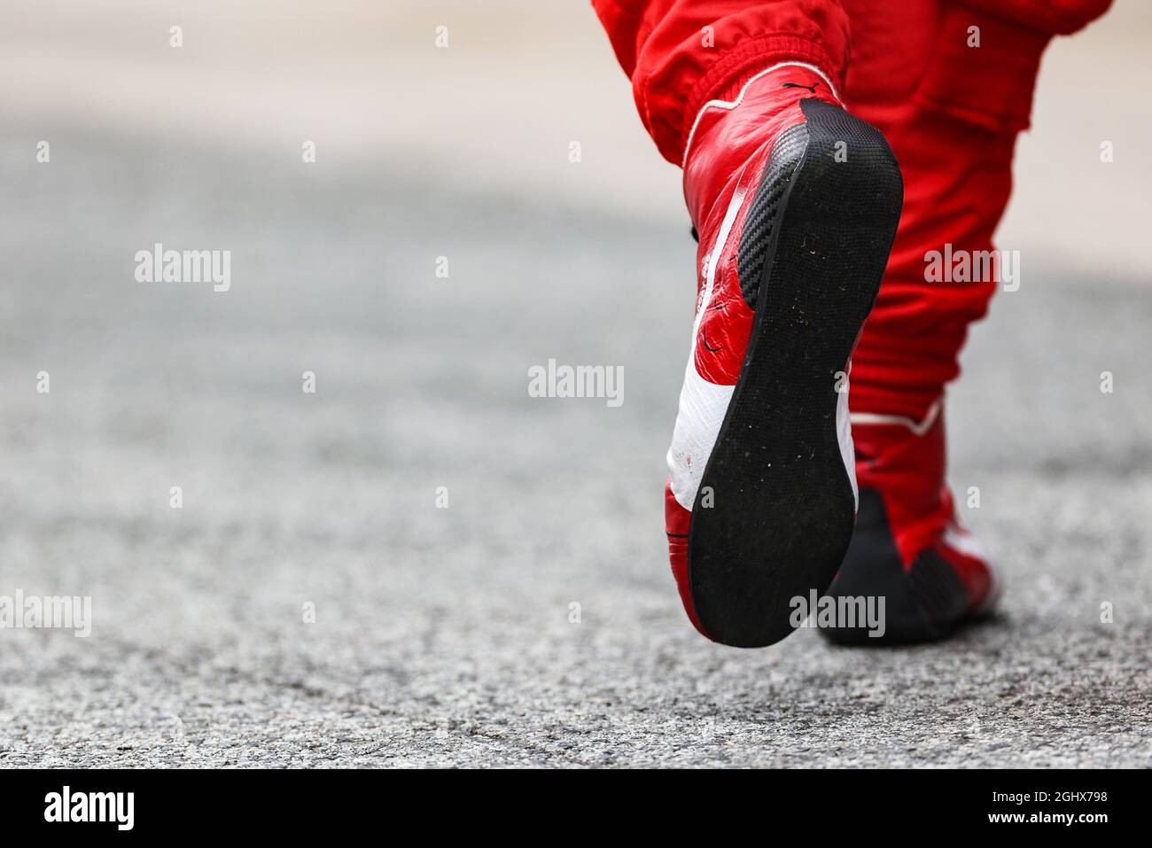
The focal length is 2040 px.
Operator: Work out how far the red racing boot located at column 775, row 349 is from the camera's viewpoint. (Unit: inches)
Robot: It's 39.8 in away.
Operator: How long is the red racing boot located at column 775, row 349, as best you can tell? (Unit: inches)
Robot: I'd say 11.4 in.
